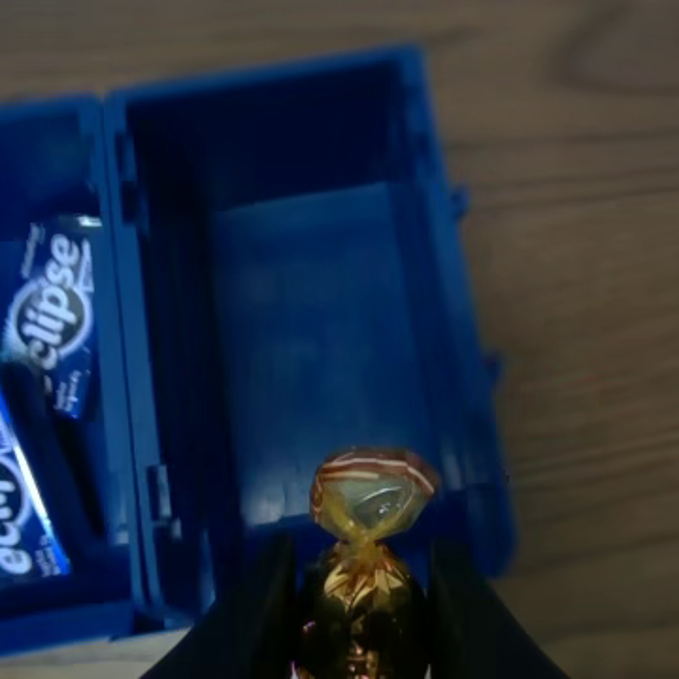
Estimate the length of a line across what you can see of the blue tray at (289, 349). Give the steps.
True span: about 17.3 cm
Edge pixels: (69, 99), (147, 631)
Span in pixels = sqrt((147 - 69)^2 + (631 - 99)^2) = 538 px
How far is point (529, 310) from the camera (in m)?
0.264
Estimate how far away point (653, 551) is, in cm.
24.4
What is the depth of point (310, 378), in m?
0.251
